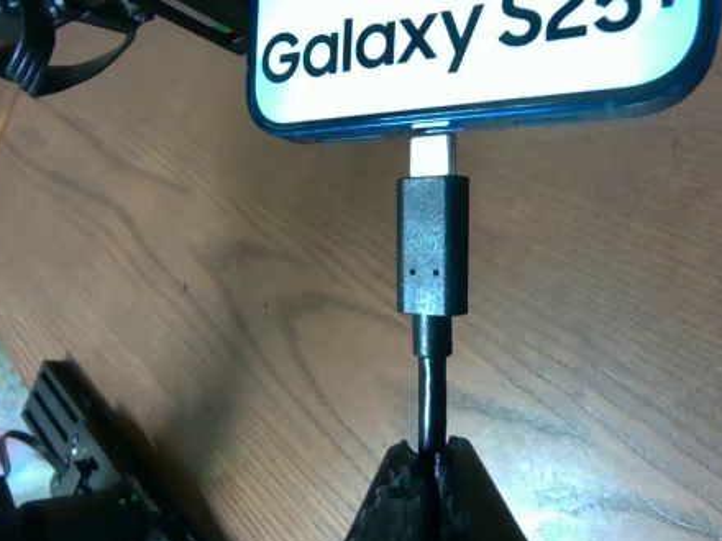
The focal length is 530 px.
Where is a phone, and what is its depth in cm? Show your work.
Position in the image: (371, 68)
Edge pixels: (250, 70), (706, 70)
Apparent size = 706 − 250 = 456 px
Actual size ≈ 7.1 cm
Depth = focal length × actual size ÷ apparent size = 530 × 7.1 ÷ 456 = 8.3 cm
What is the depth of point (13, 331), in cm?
56.7
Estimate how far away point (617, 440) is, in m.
0.24
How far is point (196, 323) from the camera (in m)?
0.41
